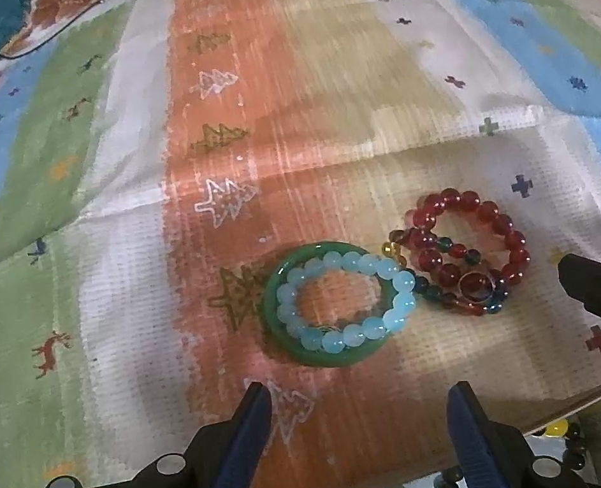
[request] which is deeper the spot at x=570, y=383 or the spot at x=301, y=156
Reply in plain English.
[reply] The more distant is the spot at x=301, y=156.
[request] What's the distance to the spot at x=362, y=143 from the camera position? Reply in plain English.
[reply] 26 cm or so.
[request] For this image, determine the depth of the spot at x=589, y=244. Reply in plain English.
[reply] Roughly 21 cm.
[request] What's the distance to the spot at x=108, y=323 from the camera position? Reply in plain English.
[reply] 21 cm or so.
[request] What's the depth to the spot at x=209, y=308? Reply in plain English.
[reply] The spot at x=209, y=308 sits about 21 cm away.
